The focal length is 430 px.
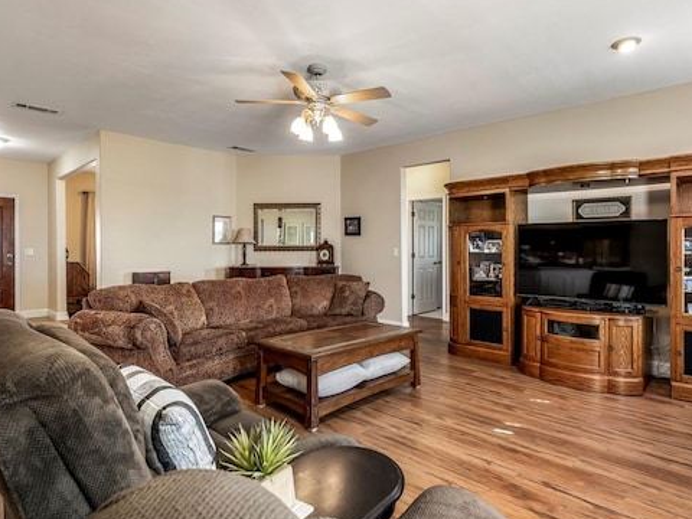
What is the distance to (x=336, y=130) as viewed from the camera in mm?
3518

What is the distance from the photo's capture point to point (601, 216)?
4149 mm

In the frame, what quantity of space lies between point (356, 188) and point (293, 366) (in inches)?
163

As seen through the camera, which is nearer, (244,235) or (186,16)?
(186,16)

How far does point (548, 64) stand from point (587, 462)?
2926 millimetres

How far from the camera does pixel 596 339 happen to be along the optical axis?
3.61 meters

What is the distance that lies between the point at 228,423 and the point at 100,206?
462 cm

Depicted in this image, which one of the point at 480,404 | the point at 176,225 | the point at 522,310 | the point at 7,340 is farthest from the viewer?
the point at 176,225

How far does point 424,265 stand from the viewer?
7.63 m

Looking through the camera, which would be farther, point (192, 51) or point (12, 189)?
point (12, 189)

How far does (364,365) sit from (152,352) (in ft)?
5.33

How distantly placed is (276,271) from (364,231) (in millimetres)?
1465

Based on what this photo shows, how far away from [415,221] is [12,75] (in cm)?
536

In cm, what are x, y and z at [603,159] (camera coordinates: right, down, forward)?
(257, -100, 417)

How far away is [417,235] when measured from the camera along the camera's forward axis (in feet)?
24.2

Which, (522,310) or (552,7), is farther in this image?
(522,310)

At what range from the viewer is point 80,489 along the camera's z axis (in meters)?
0.87

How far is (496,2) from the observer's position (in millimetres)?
2599

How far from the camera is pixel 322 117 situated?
11.5 feet

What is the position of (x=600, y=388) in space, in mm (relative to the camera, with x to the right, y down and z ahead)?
(2183, 1106, 3548)

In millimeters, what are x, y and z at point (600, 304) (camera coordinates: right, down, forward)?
(2375, 424, 3876)

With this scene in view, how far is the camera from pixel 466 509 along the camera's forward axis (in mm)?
1152

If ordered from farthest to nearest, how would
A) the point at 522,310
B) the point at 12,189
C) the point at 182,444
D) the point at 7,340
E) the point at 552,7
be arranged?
the point at 12,189 → the point at 522,310 → the point at 552,7 → the point at 182,444 → the point at 7,340
